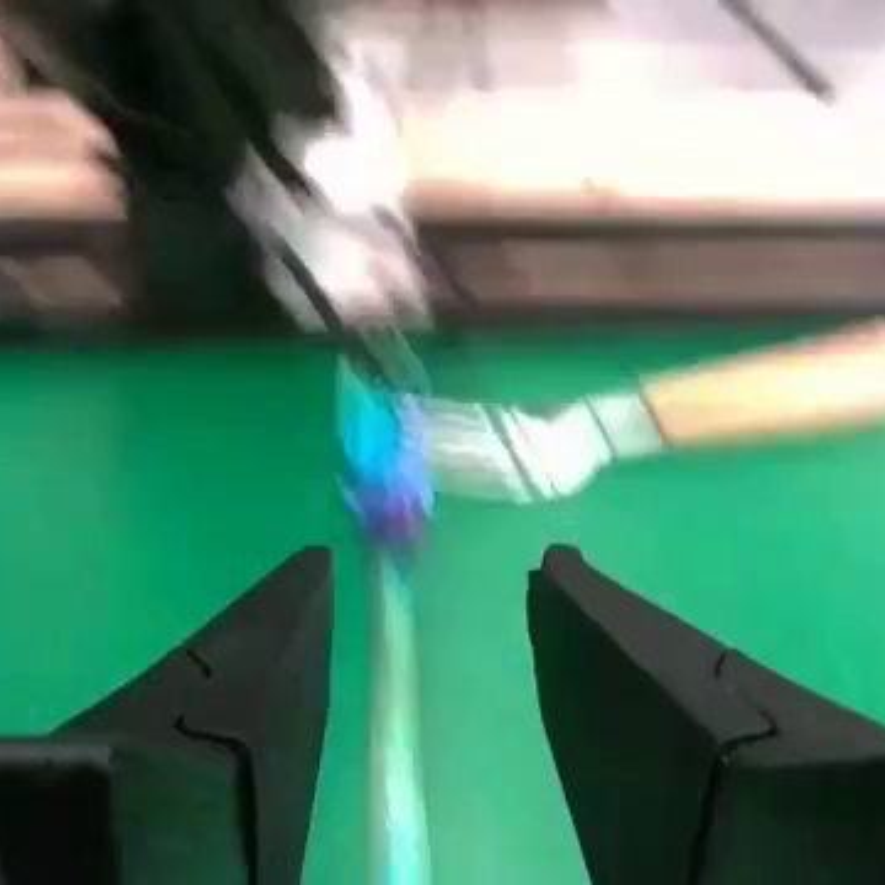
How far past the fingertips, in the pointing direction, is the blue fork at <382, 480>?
150 millimetres
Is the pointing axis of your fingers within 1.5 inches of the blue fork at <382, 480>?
no
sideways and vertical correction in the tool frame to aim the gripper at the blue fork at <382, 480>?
2 millimetres to the left, then 49 millimetres down
